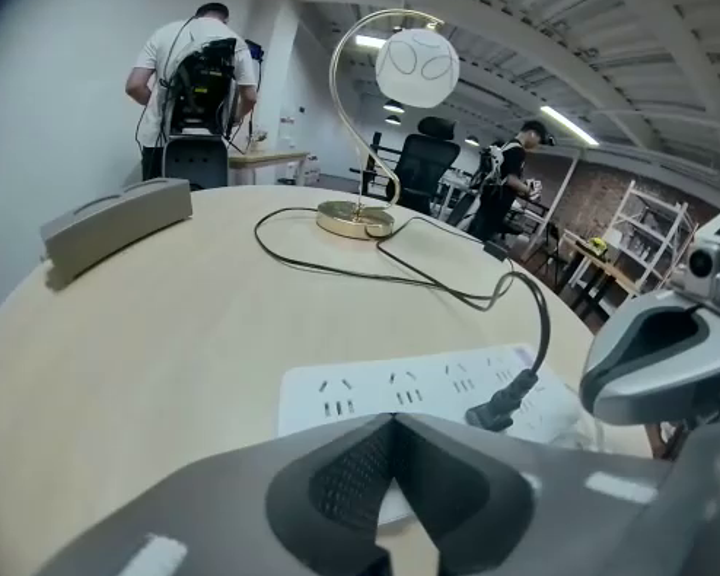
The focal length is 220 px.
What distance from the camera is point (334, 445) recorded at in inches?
2.68

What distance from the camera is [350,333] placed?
0.176 m

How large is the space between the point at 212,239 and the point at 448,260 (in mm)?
345

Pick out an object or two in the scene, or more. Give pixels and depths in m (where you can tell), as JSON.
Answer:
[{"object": "plug", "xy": [506, 404]}, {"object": "grey box", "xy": [118, 225]}, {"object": "gold arc lamp", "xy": [354, 220], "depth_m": 0.364}]

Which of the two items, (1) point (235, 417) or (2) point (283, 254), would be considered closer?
(1) point (235, 417)

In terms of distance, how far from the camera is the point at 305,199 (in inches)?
19.92

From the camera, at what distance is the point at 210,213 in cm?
35.5

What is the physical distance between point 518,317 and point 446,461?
237 millimetres

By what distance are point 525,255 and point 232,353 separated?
3.778 m

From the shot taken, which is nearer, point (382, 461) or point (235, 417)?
point (382, 461)

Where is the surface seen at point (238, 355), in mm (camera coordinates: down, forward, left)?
(44, 142, 85)

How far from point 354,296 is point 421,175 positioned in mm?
1337

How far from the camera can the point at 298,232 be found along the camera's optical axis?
332 millimetres

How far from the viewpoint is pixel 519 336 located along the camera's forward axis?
195 millimetres

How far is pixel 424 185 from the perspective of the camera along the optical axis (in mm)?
1285

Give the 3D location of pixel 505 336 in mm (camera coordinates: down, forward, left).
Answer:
(49, 192, -149)

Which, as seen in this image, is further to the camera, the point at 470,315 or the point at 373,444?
the point at 470,315

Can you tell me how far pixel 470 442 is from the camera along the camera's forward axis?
0.058 meters
